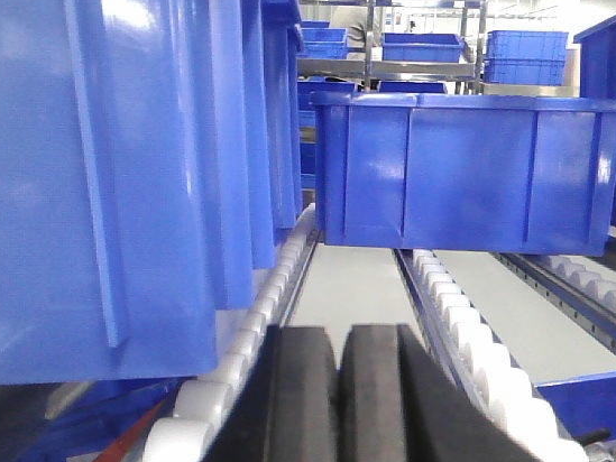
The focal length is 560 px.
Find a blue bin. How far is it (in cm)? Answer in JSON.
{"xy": [467, 173], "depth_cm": 62.0}
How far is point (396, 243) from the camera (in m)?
0.641
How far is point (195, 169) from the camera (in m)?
0.214
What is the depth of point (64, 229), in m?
0.203
